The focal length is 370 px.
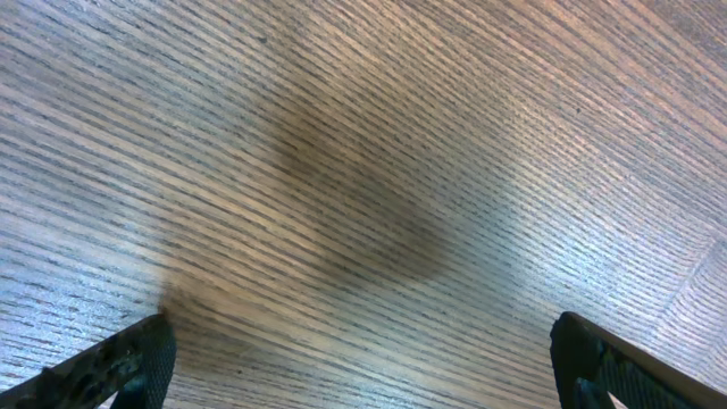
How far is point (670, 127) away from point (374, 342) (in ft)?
0.397

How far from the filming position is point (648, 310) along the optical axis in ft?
0.457

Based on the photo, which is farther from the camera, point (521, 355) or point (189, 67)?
point (521, 355)

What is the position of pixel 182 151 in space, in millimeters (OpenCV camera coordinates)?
(-45, -13, 91)

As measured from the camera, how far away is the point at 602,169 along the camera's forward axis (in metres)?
0.119

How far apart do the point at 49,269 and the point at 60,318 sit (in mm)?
14

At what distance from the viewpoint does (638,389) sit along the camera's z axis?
0.068m

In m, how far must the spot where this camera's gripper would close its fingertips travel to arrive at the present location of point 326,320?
0.018

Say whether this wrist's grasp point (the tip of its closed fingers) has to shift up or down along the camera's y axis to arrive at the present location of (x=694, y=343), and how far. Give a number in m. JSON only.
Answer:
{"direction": "down", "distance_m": 0.023}

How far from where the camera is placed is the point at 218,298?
4.00 inches

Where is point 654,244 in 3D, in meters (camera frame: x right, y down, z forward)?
(0.106, 0.014, 0.132)

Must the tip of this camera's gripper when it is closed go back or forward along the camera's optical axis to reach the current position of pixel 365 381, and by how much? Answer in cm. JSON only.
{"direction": "forward", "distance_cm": 2.3}

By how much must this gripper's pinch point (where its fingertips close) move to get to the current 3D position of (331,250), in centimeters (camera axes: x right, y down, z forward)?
(-0.8, -2.1, 1.0)

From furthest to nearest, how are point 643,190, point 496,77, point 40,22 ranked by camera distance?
point 643,190, point 496,77, point 40,22

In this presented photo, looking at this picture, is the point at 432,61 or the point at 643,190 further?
the point at 643,190

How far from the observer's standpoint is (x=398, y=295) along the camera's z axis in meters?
0.114

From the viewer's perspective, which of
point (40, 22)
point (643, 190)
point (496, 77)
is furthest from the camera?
point (643, 190)

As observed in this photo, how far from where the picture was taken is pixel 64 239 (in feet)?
0.294

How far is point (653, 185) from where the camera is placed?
126mm

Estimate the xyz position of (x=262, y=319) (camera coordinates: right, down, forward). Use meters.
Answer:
(-0.029, 0.033, 0.106)

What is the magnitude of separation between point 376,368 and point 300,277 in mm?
41

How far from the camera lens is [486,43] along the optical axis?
0.101 metres

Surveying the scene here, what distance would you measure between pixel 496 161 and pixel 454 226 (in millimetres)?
23

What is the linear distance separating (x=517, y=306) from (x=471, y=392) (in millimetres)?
35

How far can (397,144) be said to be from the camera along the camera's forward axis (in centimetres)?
10.2

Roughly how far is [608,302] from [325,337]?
0.104m

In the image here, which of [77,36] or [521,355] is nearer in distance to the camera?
[77,36]
